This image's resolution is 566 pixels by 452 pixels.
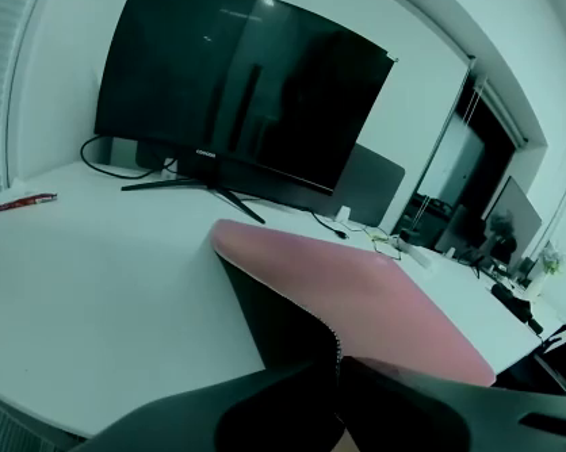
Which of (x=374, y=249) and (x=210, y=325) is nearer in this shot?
(x=210, y=325)

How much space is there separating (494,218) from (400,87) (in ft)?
2.360

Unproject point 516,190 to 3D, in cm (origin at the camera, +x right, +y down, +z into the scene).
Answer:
(100.5, -21.8, 55.2)

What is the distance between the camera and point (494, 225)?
63.3 cm

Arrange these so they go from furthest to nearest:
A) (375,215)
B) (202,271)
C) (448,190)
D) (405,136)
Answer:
(448,190), (405,136), (375,215), (202,271)

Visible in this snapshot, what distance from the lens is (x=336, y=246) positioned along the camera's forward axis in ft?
1.543

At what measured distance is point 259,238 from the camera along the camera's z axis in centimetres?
39.7

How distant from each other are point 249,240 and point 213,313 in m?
0.184

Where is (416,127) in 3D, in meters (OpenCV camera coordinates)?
(0.576, -0.476, 0.781)

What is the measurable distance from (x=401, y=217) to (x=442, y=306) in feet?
2.368

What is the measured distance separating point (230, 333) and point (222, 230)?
8.81 inches

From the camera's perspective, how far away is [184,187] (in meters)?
0.554

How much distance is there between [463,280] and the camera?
1.829 feet

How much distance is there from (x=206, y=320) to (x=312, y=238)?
315 mm

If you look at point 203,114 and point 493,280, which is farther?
point 493,280

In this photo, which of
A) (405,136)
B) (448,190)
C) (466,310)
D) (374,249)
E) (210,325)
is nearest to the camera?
(210,325)

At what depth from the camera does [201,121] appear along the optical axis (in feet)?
1.444

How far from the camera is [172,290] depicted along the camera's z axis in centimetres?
22.5

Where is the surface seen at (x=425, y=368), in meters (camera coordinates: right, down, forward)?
(0.177, 0.182, 0.180)

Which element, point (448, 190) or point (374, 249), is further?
point (448, 190)

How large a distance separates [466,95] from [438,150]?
0.391 m

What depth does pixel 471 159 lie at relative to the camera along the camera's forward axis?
3.335ft

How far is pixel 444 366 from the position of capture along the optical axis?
18.4 centimetres
